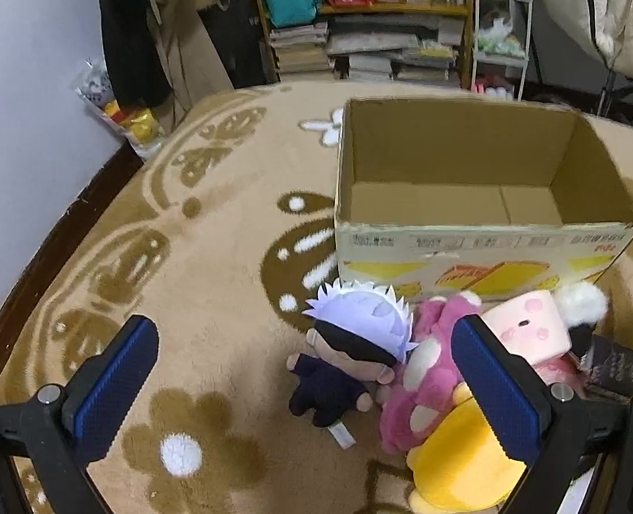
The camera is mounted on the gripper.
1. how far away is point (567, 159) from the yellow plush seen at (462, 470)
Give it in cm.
31
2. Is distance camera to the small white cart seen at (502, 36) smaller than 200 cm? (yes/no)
yes
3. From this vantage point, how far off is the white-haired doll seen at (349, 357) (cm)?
24
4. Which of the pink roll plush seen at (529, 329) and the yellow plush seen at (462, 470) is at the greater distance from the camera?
pink roll plush
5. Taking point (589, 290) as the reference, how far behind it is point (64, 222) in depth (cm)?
77
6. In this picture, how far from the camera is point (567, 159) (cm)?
29
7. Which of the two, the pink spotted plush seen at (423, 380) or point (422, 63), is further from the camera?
point (422, 63)
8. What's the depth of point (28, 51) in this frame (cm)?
66
